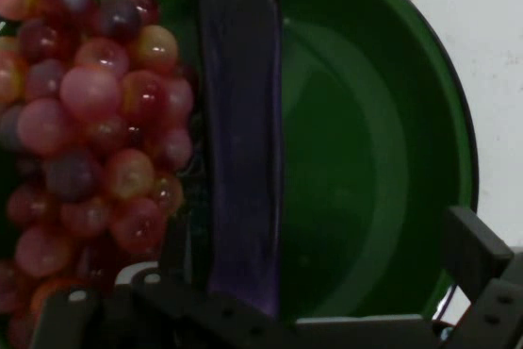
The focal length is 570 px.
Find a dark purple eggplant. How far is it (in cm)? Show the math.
Pixel: (241, 140)
Endpoints: (209, 142), (281, 141)
Size in pixels = sqrt((281 - 209)^2 + (142 - 141)^2) = 72 px
Physical size ≈ 3.0 cm
Distance = focal length * physical size / size in pixels = 570 * 3.0 / 72 = 23.8 cm
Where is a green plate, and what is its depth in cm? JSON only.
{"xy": [372, 173], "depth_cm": 25.4}
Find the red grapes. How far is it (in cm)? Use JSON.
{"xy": [94, 143], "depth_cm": 21.0}
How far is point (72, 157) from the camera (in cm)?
20.4
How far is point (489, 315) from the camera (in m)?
0.111
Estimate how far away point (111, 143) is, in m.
0.213
